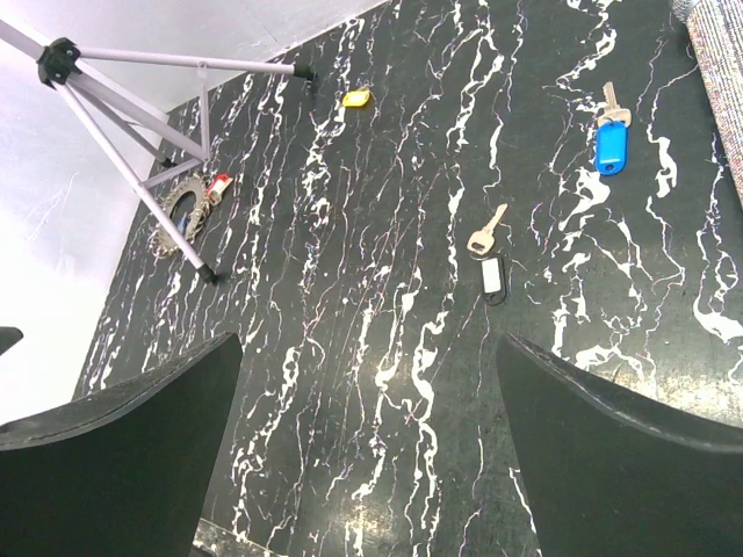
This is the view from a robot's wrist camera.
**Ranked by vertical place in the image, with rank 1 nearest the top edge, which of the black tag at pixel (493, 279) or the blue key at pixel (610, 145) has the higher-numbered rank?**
the black tag

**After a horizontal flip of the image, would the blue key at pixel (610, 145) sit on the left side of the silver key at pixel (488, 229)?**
yes

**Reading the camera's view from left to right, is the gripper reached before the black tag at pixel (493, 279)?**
yes

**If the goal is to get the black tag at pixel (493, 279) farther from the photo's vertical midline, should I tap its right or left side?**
left

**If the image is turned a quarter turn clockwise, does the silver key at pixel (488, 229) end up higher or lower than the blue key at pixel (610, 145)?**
higher

